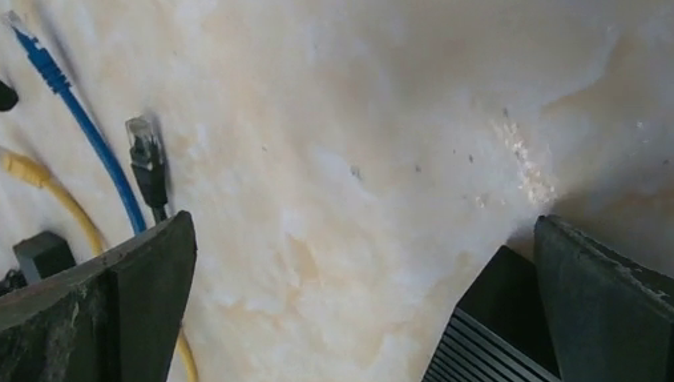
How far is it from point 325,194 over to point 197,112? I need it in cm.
Somewhere around 6.9 centimeters.

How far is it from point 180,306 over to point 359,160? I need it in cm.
Somewhere around 7.2 centimeters.

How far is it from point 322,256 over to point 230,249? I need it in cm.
Somewhere around 6.3 centimeters.

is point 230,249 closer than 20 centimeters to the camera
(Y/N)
N

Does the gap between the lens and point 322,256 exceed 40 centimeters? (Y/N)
N

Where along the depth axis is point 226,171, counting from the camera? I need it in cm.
Approximately 24.0 centimeters.

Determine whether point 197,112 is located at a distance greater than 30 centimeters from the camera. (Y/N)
N

